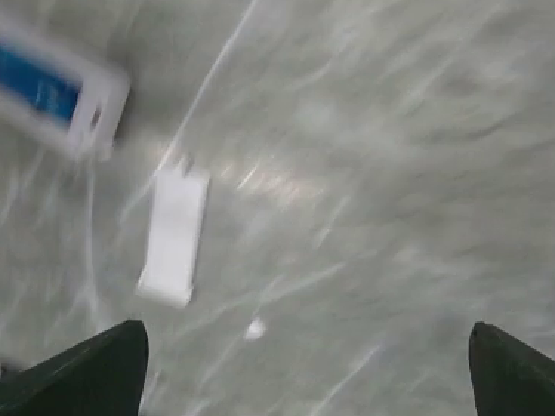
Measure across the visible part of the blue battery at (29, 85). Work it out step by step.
Real size ≈ 1.8 cm
Edges: (22, 99), (42, 62)
Apparent size = √((42 - 22)² + (99 - 62)²) = 42 px
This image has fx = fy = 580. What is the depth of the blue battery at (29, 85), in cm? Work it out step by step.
Distance from the camera = focal length · real size / apparent size = 580 · 1.8 / 42 = 24.9 cm
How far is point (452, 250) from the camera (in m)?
0.24
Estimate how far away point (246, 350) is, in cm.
27.7
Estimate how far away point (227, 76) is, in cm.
23.9
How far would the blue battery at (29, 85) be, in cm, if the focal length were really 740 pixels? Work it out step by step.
Distance from the camera = focal length · real size / apparent size = 740 · 1.8 / 42 = 31.7 cm
